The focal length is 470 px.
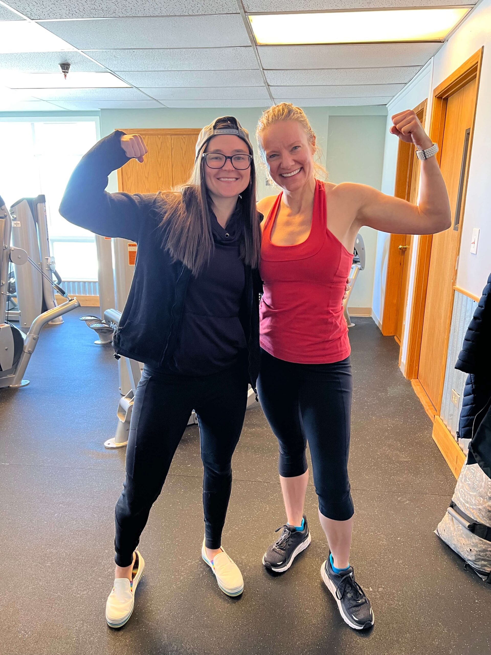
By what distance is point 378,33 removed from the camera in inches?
113

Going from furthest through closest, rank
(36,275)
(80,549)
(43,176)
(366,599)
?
(43,176), (36,275), (80,549), (366,599)

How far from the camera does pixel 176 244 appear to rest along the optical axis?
3.98ft

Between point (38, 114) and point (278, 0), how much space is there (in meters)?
4.68

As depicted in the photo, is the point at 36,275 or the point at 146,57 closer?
the point at 146,57

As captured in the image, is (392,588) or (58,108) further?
(58,108)

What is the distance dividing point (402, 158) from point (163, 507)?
388cm

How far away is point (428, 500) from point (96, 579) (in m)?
1.46

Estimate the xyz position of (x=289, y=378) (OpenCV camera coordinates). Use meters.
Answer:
(0.14, 0.16, 1.44)

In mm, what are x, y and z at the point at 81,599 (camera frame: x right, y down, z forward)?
(-556, 920, 1578)

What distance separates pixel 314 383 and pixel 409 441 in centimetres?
159

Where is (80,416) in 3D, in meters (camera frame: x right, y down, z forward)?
(-1.08, 0.58, 3.04)

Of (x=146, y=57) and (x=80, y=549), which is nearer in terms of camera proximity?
(x=80, y=549)

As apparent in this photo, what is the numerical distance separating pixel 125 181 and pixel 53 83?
1.45 meters

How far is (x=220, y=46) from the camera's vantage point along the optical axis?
121 inches

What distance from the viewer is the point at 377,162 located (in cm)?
547

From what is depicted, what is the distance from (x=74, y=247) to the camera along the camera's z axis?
6.39m

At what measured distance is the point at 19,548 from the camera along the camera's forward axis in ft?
5.98

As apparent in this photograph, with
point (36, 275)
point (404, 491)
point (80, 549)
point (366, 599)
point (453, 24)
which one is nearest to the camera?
point (366, 599)

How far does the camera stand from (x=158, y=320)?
4.14 ft

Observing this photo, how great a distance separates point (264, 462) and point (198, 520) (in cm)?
58

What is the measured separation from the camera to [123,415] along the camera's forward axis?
267cm

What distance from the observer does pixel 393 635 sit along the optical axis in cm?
145
